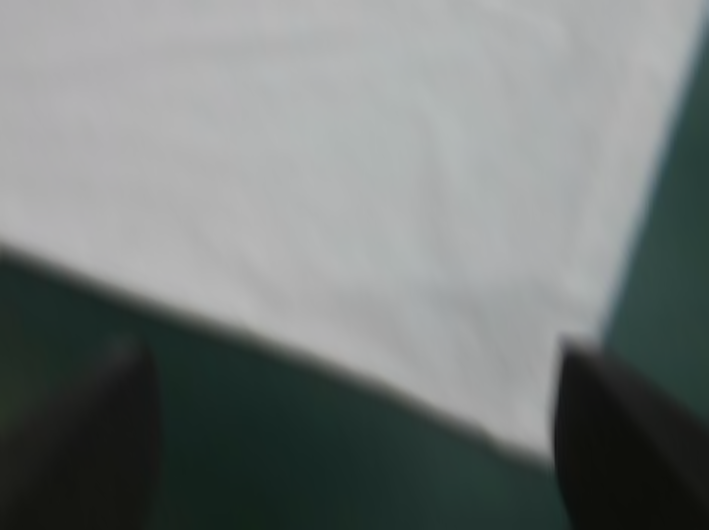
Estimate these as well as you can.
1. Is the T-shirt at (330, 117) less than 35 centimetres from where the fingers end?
yes
